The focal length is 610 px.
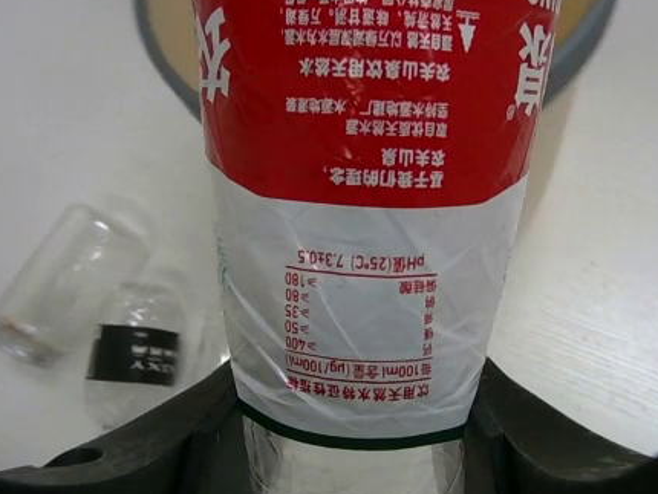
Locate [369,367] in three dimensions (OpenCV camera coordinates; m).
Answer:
(0.006, 0.017, 0.087)

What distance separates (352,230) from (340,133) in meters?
0.013

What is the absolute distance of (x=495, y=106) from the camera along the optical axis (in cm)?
8.0

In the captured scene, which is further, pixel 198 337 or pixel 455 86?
pixel 198 337

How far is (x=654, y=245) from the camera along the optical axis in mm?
439

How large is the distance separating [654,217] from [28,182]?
1.852 ft

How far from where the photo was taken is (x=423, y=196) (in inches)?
3.15

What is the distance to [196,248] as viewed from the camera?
0.536m

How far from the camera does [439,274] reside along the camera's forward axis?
0.276 feet

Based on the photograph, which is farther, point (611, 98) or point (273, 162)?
point (611, 98)

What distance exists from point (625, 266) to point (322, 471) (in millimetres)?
413

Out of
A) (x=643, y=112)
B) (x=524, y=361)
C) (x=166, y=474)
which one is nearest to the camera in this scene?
(x=166, y=474)

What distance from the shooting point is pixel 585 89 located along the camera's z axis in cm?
50.1

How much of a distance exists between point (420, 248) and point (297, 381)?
27 millimetres

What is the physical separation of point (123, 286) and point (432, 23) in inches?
19.35

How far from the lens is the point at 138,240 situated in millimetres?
550

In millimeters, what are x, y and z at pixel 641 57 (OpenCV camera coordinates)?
(269, -164, 499)

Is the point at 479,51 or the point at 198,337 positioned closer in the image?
the point at 479,51

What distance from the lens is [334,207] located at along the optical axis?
0.081 metres

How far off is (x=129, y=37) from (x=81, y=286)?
0.932 ft

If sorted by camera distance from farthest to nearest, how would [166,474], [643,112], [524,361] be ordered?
[643,112] → [524,361] → [166,474]

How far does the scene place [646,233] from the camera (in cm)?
44.4

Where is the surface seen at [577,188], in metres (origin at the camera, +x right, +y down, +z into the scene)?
(0.200, -0.047, 0.470)
